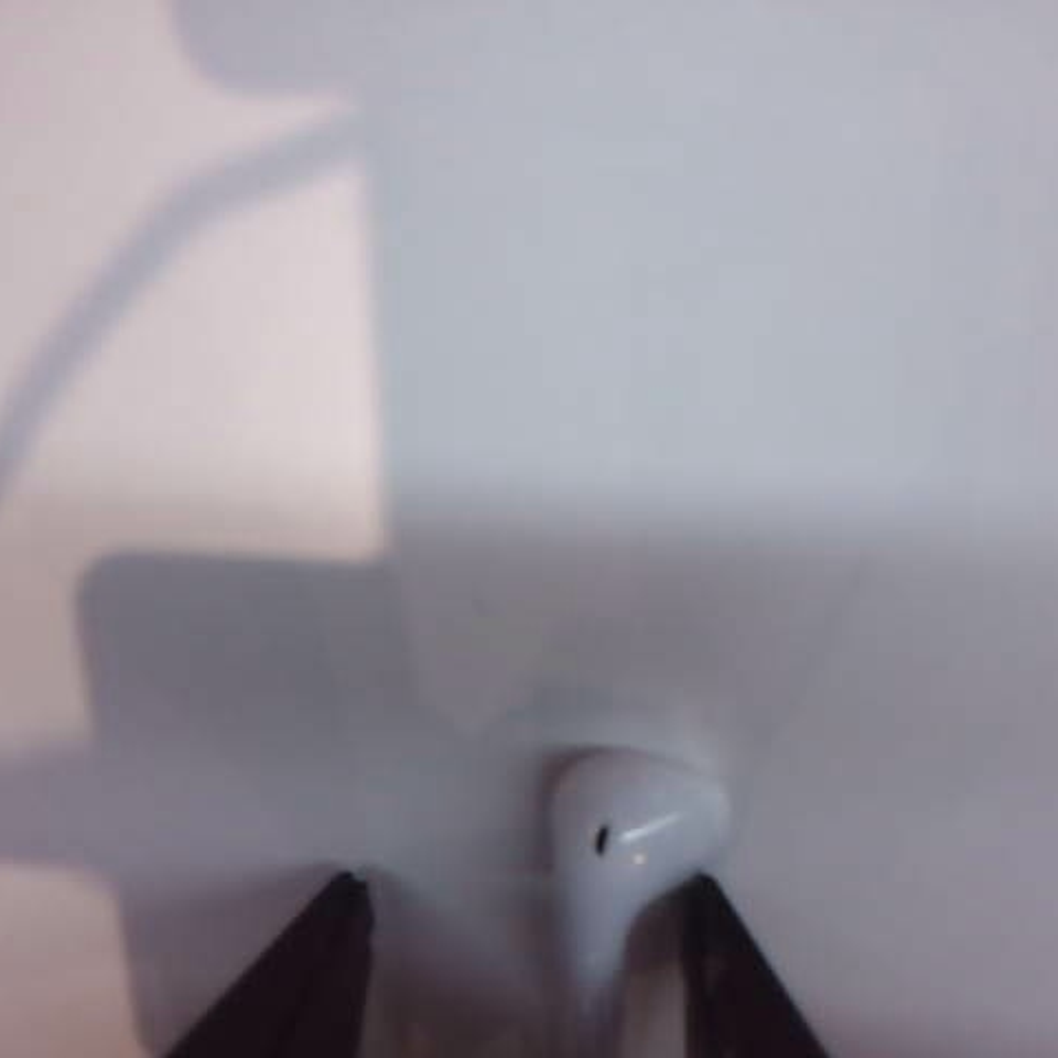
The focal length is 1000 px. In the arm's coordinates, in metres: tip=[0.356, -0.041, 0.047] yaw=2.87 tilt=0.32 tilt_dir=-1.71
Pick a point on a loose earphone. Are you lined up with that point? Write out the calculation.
Loose earphone: pixel (627, 851)
Where the gripper would land: (531, 915)
Gap right in the image: about 0.009 m
Gap up in the image: about 0.009 m
Image right, in the arm's axes = (cos(yaw), sin(yaw)) = (cos(2.87), sin(2.87)) = (-0.963, 0.268)
Image up, in the arm's axes = (-sin(yaw), cos(yaw)) = (-0.268, -0.963)
Move = gap right * image right + gap up * image up = 0.009 * (-0.963, 0.268) + 0.009 * (-0.268, -0.963) = (-0.011, -0.006) m
Goal = tip + move = (0.356, -0.041) + (-0.011, -0.006) = (0.345, -0.047) m
Length of the move = sqrt((-0.011)^2 + (-0.006)^2) = 0.013 m
Lined up (within 0.02 m)? 0.013 < 0.02, so yes
